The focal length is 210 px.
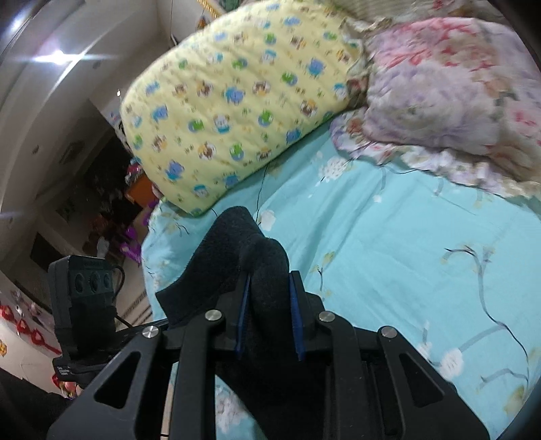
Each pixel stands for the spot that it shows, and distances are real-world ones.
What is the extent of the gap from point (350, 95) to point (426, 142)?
0.534ft

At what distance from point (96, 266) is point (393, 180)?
0.36 m

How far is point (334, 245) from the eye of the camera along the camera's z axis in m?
0.25

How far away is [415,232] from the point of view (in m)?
0.19

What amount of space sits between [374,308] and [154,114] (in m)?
0.45

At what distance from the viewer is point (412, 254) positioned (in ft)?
0.59

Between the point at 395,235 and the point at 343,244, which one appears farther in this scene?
the point at 343,244

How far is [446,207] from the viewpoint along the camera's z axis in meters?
0.17

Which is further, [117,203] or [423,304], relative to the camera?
[117,203]

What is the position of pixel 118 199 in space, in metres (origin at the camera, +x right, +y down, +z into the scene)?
(-2.566, -0.403, 2.874)

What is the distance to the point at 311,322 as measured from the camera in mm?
77

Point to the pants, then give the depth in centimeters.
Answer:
(243, 264), 12.8 centimeters

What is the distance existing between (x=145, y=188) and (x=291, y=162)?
2226mm

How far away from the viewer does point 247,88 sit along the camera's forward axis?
299 millimetres

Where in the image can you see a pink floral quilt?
[446, 85]

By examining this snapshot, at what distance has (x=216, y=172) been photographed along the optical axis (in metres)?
0.34

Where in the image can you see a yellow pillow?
(233, 102)

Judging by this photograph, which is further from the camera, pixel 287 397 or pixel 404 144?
pixel 404 144

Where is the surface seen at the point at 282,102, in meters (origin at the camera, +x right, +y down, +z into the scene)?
(0.023, -0.203, 0.306)

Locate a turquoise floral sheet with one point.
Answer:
[389,244]

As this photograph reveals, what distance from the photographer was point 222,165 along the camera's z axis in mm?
340
